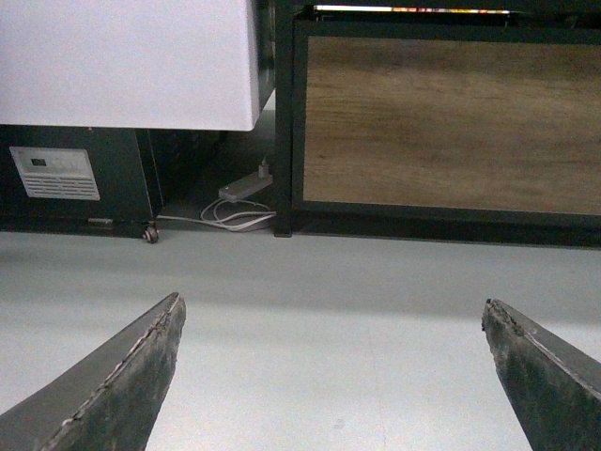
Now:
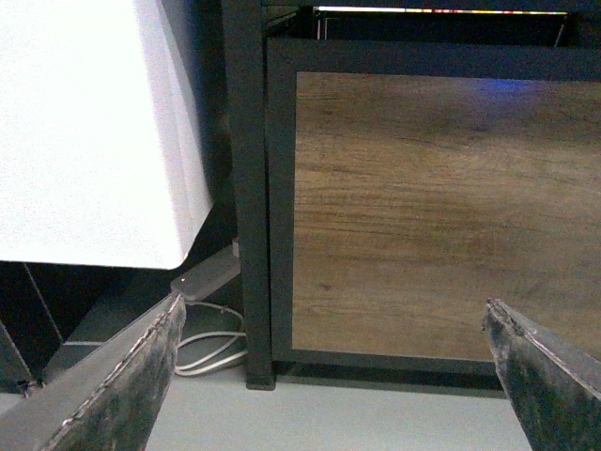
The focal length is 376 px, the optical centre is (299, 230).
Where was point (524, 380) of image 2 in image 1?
on the gripper
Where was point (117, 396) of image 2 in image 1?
on the gripper
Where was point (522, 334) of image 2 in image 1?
on the gripper
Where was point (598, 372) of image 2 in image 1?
on the gripper
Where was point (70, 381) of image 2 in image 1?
on the gripper
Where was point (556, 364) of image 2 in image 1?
on the gripper
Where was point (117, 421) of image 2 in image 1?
on the gripper
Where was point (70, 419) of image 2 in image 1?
on the gripper
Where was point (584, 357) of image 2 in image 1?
on the gripper
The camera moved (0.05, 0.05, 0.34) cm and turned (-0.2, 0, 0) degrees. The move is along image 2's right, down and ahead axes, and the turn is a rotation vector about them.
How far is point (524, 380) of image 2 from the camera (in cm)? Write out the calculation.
Match in image 1: it moves with the camera, so can't triangulate
Depth ≈ 8.4 cm
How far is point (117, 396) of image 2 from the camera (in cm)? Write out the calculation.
Match in image 1: it moves with the camera, so can't triangulate
Depth ≈ 7.0 cm
